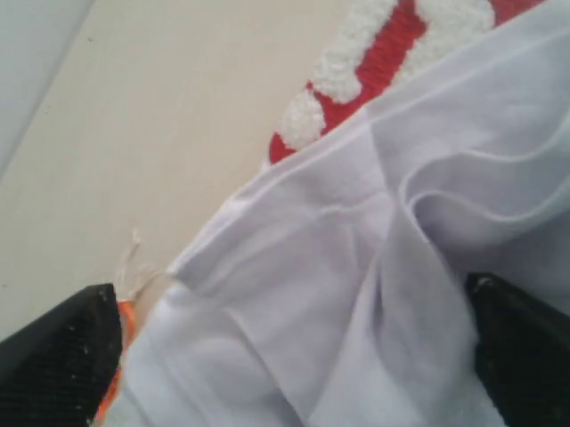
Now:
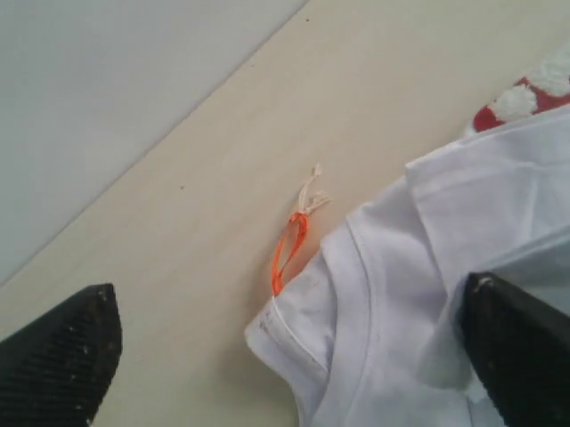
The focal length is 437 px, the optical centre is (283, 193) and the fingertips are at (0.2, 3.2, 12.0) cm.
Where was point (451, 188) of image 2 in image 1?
[247, 263]
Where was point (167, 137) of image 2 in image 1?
out of view
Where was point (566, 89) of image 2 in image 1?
[353, 89]
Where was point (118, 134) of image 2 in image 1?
out of view
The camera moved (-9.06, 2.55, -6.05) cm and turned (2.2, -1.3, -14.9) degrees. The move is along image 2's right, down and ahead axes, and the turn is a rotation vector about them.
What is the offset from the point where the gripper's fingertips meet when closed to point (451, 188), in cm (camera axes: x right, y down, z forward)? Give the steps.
Match in image 1: (247, 263)
Lens distortion: small
With the camera's turn undone = (247, 263) rotated by (-2.2, 1.3, 14.9) degrees = (238, 270)
Shift in x = 238 - 451 = -213 px
Pixels from centre = 238 - 283 = -45 px
Depth = (focal length · move right - pixels from centre · move ahead) / shift = (437 · (-9.06) - (-45) · (-6.05)) / (-213) = (-3959.22 - 272.25) / (-213) = -4231.47 / (-213) = 19.9 cm
Right of the camera = (x - centre x) · depth / focal length = (451 - 283) · 19.9 / 437 = 7.7 cm
Down from the camera = (y - centre y) · depth / focal length = (188 - 193) · 19.9 / 437 = -0.2 cm
Offset = (right, down, depth) - fingertips = (7.7, -0.2, 19.9) - (0.2, 3.2, 12.0) = (7.5, -3.4, 7.9) cm
Would closing now pinch that exact spot? no
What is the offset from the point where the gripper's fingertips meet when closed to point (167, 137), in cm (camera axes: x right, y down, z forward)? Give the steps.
Match in image 1: out of view, so can't triangulate
Estimated depth ≈ 32.4 cm
Right of the camera = (x - centre x) · depth / focal length = (167 - 283) · 32.4 / 437 = -8.6 cm
Down from the camera = (y - centre y) · depth / focal length = (137 - 193) · 32.4 / 437 = -4.2 cm
Offset = (right, down, depth) - fingertips = (-8.6, -4.2, 32.4) - (0.2, 3.2, 12.0) = (-8.8, -7.4, 20.4) cm
Would closing now pinch that exact spot? no
